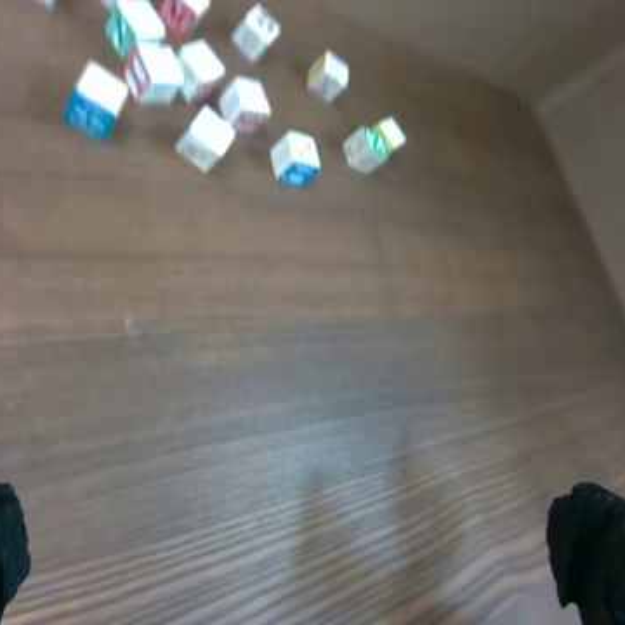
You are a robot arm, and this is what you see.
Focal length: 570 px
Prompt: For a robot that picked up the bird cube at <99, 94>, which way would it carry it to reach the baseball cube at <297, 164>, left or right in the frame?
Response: right

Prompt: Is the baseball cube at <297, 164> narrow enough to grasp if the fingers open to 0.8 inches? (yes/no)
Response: no

